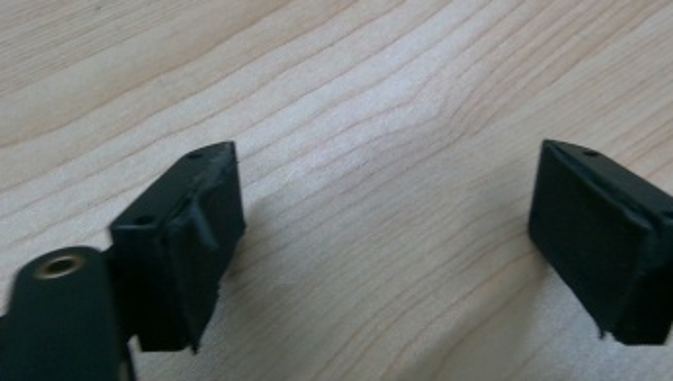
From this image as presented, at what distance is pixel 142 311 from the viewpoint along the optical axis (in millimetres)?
70

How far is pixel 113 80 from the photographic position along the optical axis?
12.8 centimetres

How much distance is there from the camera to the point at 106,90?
0.13 m

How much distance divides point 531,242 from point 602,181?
35mm

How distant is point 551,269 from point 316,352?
59mm

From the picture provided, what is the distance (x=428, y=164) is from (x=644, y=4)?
0.10 meters

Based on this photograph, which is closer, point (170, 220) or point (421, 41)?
point (170, 220)

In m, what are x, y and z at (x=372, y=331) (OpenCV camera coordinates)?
(0.008, 0.032, 0.096)

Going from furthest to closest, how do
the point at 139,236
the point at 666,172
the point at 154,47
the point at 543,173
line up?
the point at 154,47, the point at 666,172, the point at 543,173, the point at 139,236

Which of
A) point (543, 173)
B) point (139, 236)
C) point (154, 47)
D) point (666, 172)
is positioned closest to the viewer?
point (139, 236)

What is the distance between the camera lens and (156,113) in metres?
0.12

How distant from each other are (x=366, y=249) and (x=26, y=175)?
0.303ft

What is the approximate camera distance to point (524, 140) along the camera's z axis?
114mm

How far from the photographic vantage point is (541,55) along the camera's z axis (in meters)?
0.12

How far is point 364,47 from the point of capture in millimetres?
129

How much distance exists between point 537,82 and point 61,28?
14.9 centimetres

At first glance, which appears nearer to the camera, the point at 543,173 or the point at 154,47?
the point at 543,173

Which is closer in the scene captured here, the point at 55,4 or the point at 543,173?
the point at 543,173

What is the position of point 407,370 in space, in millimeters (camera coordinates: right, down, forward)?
(16, 40, 93)

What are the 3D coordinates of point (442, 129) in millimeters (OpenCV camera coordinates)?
(30, -17, 116)

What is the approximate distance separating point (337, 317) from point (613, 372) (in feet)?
0.20

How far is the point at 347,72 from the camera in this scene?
0.12 m

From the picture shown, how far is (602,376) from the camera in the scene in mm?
90
